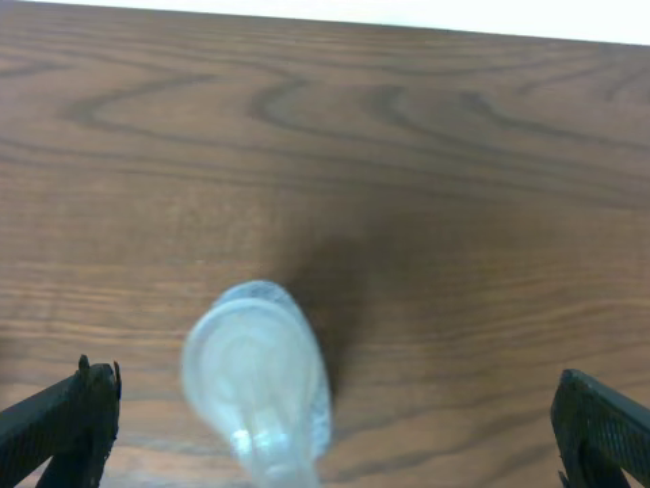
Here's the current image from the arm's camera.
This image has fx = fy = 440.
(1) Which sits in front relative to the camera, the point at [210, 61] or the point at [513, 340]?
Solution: The point at [513, 340]
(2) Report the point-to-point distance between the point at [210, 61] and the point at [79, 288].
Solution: ~19.6 centimetres
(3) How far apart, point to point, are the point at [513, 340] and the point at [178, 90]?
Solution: ~30.3 centimetres
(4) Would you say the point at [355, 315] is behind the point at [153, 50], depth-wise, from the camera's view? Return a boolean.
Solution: False
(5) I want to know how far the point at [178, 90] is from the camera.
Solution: ~33.9 centimetres
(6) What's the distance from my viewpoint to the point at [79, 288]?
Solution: ~28.6 centimetres
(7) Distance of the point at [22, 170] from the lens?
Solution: ~31.3 centimetres
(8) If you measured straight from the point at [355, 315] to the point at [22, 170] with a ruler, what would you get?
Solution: ~25.5 centimetres
